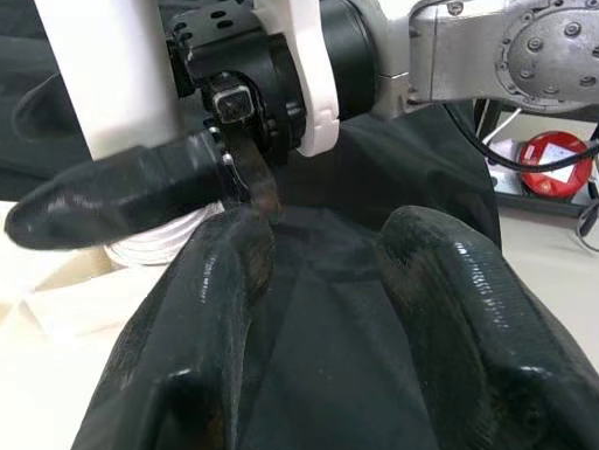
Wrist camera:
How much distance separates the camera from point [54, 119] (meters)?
approx. 0.189 meters
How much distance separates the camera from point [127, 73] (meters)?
approx. 0.144 meters
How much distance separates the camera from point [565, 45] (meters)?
approx. 0.172 meters
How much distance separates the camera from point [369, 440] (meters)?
approx. 0.229 meters
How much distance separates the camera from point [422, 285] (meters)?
approx. 0.079 meters
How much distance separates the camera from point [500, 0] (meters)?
approx. 0.168 meters
